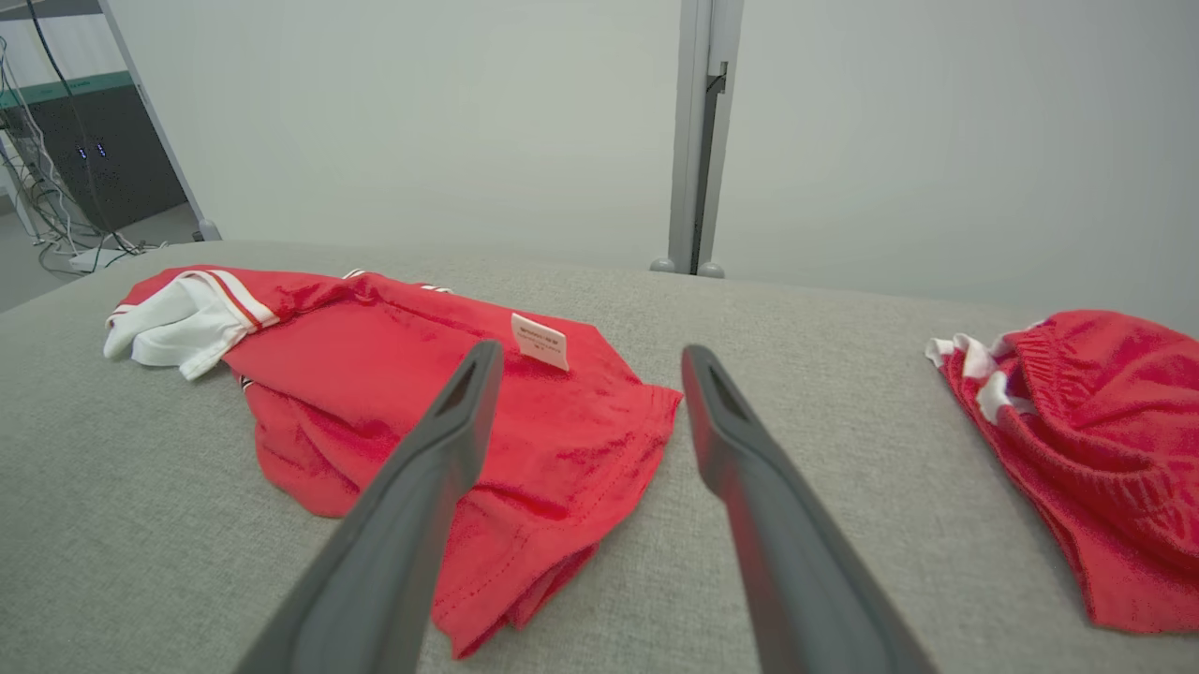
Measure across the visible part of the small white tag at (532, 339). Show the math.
Real size: about 2.6 cm
Edges: (512, 331), (566, 353)
Size in pixels = sqrt((566 - 512)^2 + (353 - 331)^2) = 58 px
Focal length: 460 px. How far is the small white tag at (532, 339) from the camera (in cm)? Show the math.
Depth = focal length * real size / size in pixels = 460 * 2.6 / 58 = 20.6 cm
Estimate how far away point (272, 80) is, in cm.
71.7
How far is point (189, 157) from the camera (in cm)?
86.1
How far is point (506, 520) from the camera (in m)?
0.154
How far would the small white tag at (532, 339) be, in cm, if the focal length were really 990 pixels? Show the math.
Depth = focal length * real size / size in pixels = 990 * 2.6 / 58 = 44.4 cm
